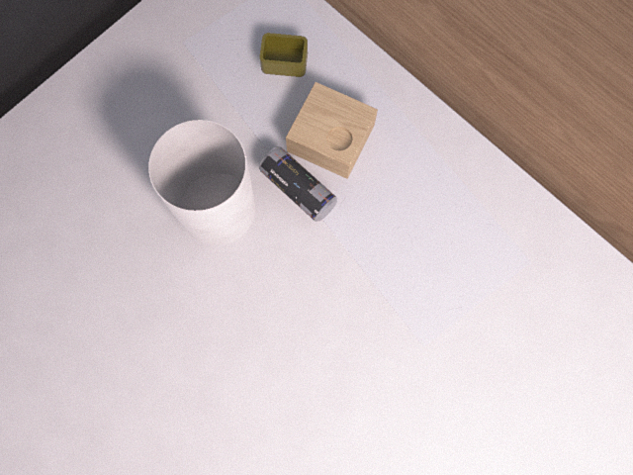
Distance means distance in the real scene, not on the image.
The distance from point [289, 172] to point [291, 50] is 25.1 centimeters.
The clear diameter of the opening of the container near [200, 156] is 13.2 centimeters.
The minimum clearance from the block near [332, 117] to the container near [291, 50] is 4.8 centimeters.
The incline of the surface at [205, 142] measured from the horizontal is 89 deg.
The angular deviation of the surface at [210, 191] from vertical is 90 deg.
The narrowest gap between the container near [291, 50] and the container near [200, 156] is 19.5 centimeters.
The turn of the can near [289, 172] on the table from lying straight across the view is 44 deg.
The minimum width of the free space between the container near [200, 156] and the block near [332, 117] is 8.9 centimeters.
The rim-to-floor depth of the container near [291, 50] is 3.4 centimeters.
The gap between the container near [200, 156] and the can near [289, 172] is 2.8 centimeters.
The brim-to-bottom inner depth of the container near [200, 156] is 19.8 centimeters.
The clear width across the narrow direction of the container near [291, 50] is 4.7 centimeters.
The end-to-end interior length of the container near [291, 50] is 6.8 centimeters.
